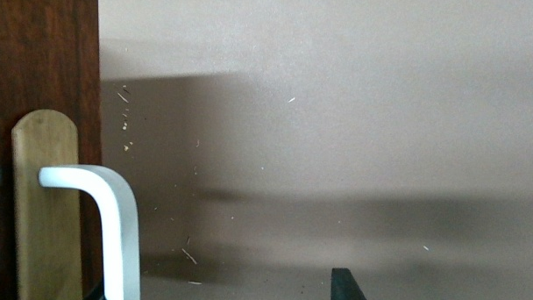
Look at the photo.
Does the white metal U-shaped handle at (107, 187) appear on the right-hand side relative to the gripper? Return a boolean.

false

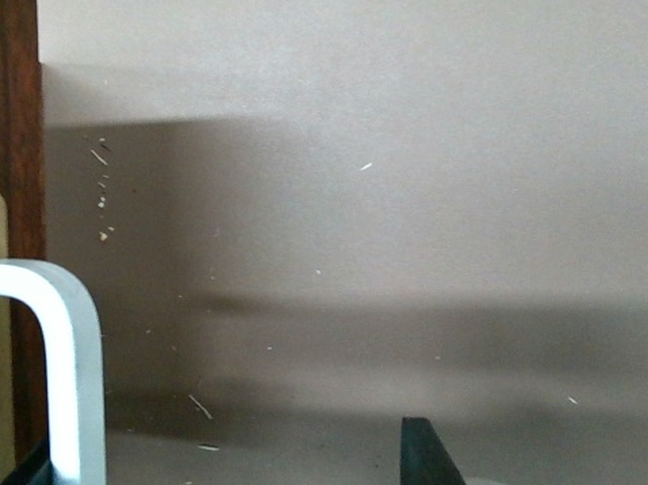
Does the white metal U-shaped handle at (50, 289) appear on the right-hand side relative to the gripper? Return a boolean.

false

